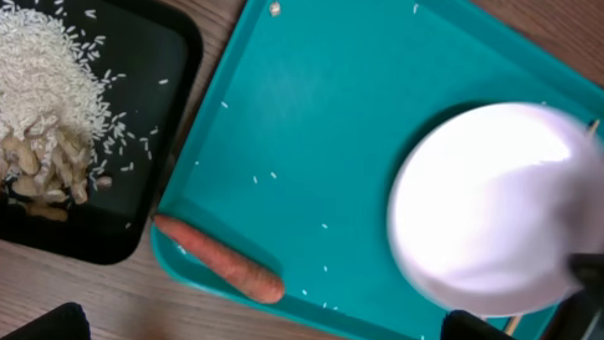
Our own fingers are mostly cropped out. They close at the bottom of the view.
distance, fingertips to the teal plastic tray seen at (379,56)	284 millimetres
